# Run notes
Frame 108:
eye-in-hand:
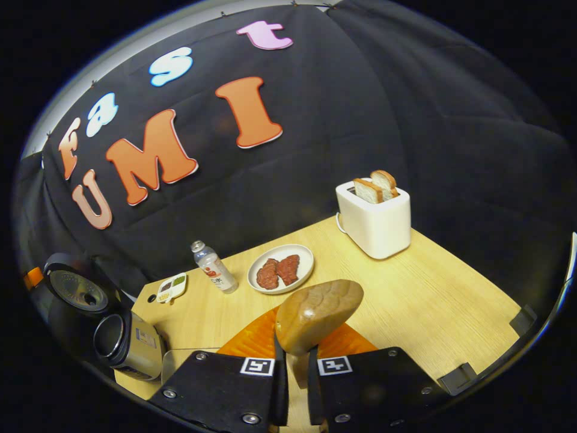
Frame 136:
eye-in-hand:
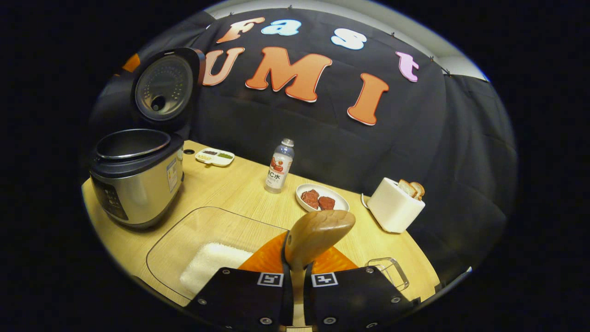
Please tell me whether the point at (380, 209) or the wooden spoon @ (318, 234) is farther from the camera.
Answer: the point at (380, 209)
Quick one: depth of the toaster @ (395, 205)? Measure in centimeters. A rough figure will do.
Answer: 40 cm
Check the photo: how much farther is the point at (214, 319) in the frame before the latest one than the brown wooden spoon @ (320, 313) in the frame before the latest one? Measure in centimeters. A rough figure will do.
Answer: 36 cm
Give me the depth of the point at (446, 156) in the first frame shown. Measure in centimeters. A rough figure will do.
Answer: 47 cm
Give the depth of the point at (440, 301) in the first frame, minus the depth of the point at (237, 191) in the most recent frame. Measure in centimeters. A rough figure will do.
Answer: -18 cm
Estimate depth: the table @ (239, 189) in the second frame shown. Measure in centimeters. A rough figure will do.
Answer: 45 cm
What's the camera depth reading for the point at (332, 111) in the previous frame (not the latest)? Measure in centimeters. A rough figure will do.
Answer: 58 cm
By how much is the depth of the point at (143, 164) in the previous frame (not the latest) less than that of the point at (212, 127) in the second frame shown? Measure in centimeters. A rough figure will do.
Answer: 17 cm
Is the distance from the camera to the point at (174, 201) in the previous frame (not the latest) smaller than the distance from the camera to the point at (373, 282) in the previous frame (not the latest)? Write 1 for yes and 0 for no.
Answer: 0
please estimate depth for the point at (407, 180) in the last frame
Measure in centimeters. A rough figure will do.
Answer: 70 cm
